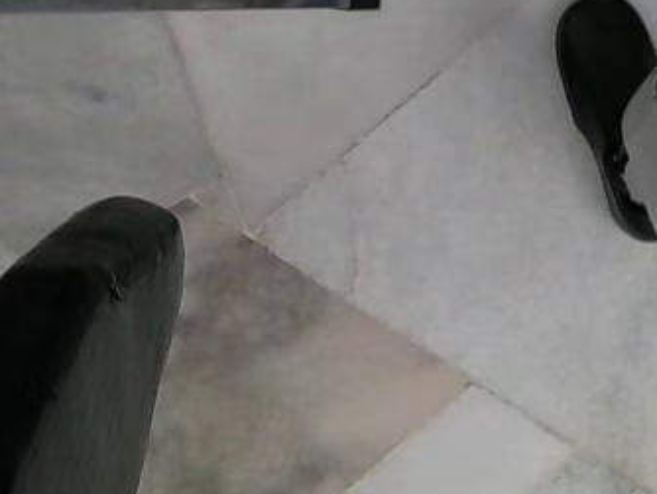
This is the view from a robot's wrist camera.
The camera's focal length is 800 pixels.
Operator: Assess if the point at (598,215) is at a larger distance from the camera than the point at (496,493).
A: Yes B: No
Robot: B
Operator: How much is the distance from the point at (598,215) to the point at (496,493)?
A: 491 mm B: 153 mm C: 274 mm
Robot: C
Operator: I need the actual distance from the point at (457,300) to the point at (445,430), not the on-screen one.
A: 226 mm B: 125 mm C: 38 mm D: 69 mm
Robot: B
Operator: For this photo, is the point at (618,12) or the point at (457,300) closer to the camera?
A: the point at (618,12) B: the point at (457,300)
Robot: A
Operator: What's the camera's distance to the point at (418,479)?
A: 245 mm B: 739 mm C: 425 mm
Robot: B
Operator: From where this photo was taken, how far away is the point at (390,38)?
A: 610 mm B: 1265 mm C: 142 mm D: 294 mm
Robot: A
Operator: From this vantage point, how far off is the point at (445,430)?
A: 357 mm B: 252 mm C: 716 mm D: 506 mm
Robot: C
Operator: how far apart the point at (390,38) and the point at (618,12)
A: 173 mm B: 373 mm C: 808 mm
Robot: A
